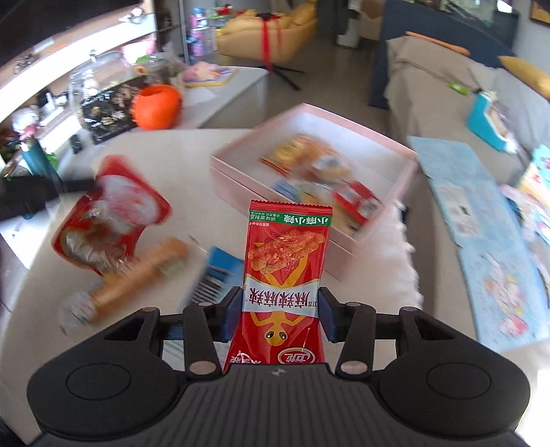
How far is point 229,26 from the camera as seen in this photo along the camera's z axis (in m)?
1.286

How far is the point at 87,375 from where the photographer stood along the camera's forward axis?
1.67 inches

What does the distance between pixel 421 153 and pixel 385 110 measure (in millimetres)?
1297

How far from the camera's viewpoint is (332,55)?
8.417 ft

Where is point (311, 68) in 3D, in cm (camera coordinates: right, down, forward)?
(32.3, -160.9, 214.7)

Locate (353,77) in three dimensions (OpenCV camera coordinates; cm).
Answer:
(71.5, -148.4, 205.8)

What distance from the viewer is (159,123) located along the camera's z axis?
60.6 centimetres

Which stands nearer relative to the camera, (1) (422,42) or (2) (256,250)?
(2) (256,250)

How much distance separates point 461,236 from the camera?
0.405m

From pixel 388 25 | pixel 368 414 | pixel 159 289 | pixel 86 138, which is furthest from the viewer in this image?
pixel 388 25

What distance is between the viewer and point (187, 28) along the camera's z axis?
2.144 metres

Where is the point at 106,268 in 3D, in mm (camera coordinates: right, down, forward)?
(-182, 38, 223)

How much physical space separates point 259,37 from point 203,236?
165.6cm

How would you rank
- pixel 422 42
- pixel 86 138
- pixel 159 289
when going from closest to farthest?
pixel 159 289
pixel 86 138
pixel 422 42

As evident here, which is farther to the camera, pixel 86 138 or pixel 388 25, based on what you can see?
pixel 388 25

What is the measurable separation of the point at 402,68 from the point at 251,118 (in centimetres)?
95.7

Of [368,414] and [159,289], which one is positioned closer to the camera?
[368,414]

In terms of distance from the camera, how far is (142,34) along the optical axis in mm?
1505

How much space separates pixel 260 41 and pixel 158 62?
1.084m

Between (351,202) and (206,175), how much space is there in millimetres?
211

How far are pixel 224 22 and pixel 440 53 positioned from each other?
2.859m

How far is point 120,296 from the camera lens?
0.740 ft

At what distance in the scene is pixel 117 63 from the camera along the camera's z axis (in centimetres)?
59.1
